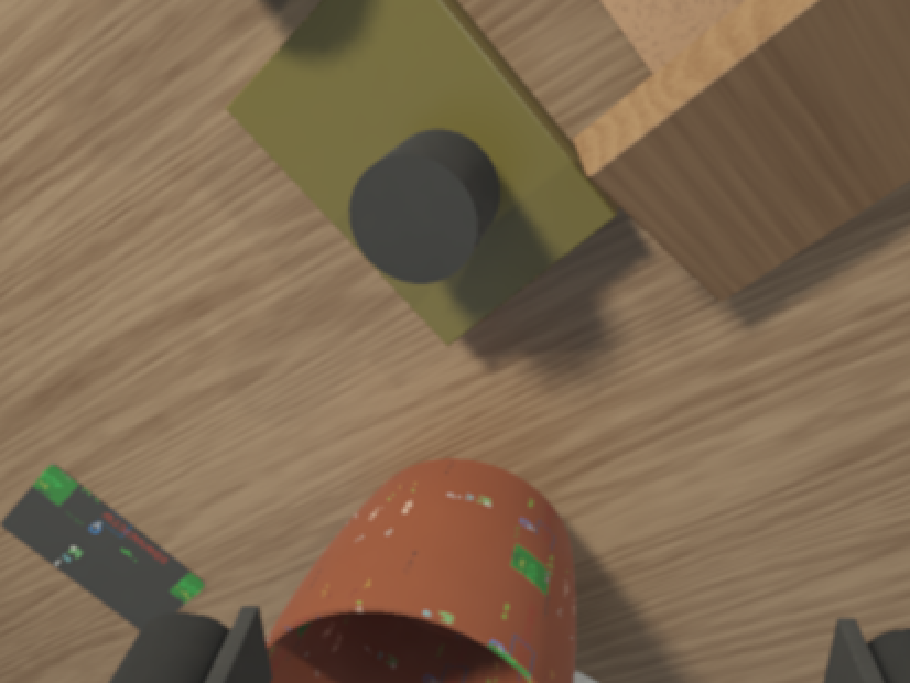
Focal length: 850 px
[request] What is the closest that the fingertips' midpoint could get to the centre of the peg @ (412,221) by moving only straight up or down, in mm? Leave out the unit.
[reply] 58
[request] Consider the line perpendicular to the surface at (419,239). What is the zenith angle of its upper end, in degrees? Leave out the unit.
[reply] 0
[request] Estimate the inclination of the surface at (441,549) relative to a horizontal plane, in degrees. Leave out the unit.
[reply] 87
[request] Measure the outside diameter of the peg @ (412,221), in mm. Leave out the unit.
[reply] 37
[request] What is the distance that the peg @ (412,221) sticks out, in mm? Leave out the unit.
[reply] 34
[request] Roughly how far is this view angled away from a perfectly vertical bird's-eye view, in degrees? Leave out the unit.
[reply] 29
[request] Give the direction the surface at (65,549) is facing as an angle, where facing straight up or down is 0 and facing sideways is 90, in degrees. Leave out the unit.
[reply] 0
